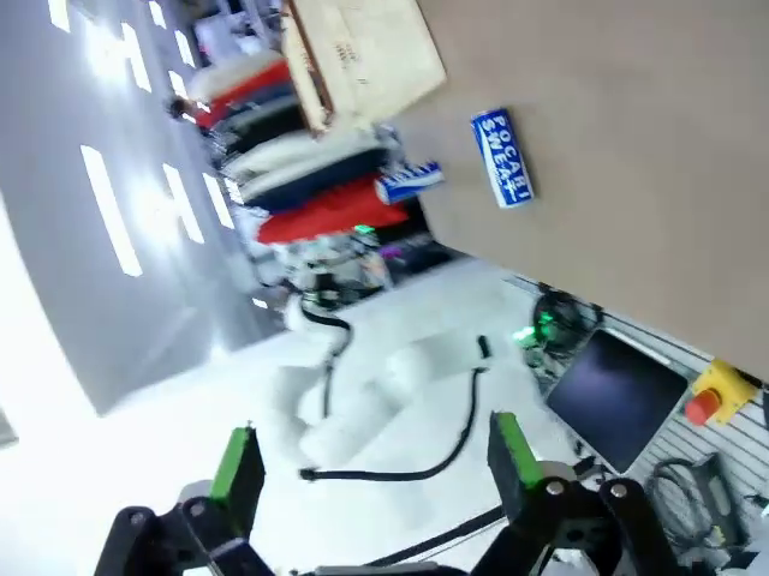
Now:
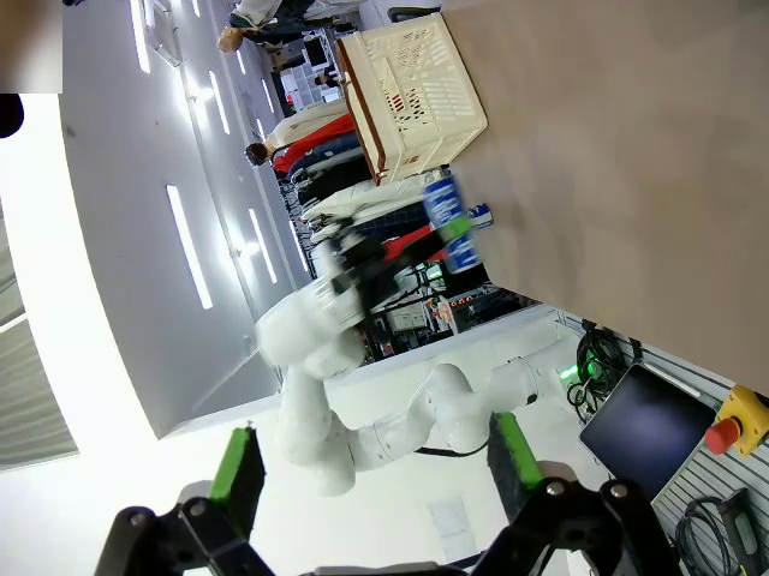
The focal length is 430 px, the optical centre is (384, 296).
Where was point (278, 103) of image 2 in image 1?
[196, 55]
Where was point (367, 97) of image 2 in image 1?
[314, 48]
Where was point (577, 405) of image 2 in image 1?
[534, 366]
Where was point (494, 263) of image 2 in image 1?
[444, 225]
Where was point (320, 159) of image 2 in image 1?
[245, 112]
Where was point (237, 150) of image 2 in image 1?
[154, 105]
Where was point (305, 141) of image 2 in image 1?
[229, 93]
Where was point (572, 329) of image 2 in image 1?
[524, 290]
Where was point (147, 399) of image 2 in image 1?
[80, 378]
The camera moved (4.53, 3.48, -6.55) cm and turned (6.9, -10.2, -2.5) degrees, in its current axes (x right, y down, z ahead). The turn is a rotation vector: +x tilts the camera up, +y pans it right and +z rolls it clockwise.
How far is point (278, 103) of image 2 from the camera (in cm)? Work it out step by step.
In image 1: (196, 55)
Lens distortion: too large to triangulate
Estimated depth ≈ 738.1 cm
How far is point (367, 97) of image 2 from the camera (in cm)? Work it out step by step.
In image 1: (314, 48)
Lens distortion: too large to triangulate
Estimated depth ≈ 69.5 cm
